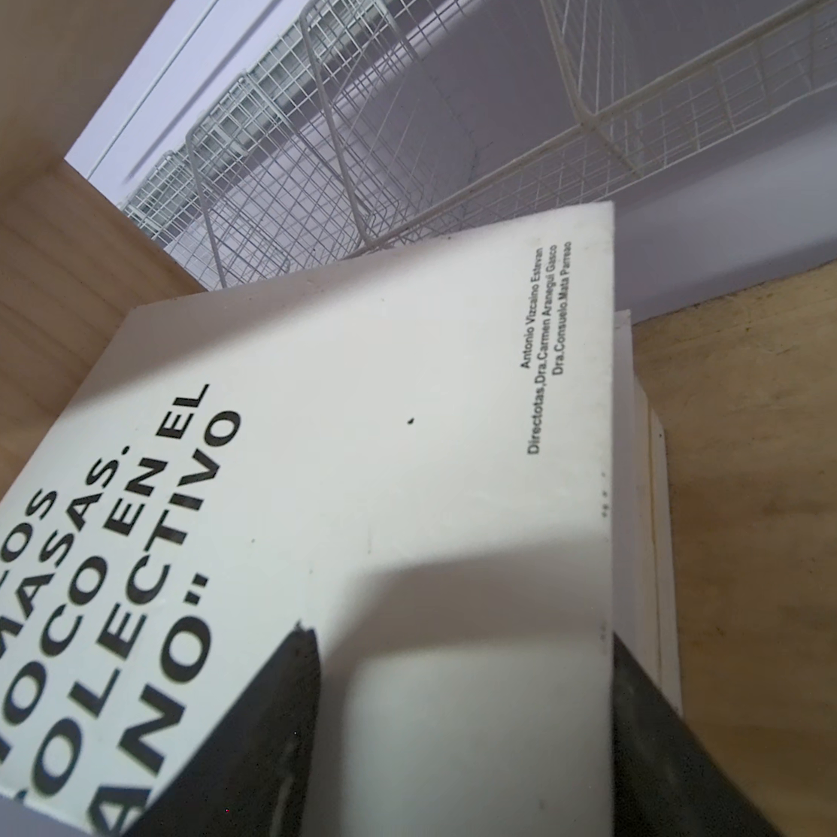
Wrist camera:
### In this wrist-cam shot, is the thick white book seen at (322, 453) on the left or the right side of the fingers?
left

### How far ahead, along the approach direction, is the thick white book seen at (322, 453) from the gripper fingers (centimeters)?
4.7 cm

